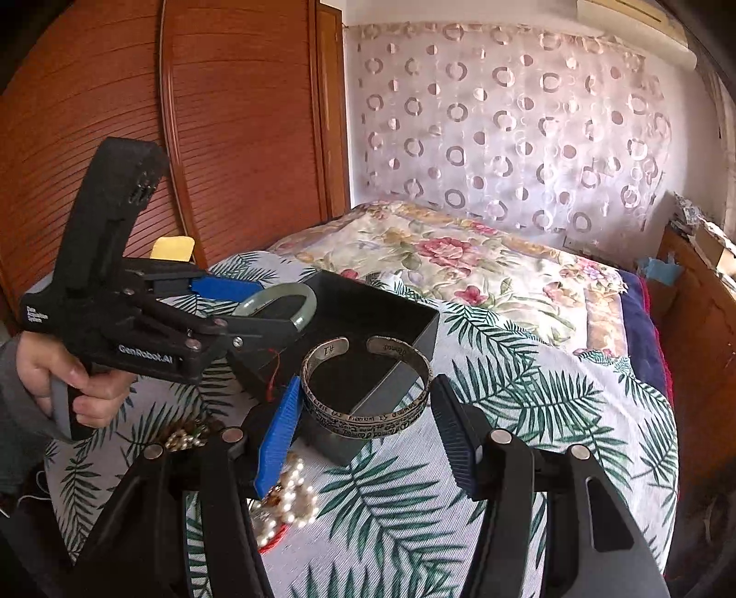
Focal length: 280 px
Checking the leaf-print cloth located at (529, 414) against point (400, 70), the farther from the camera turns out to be point (400, 70).
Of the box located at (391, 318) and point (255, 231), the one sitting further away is point (255, 231).
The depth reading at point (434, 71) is 135.9 cm.
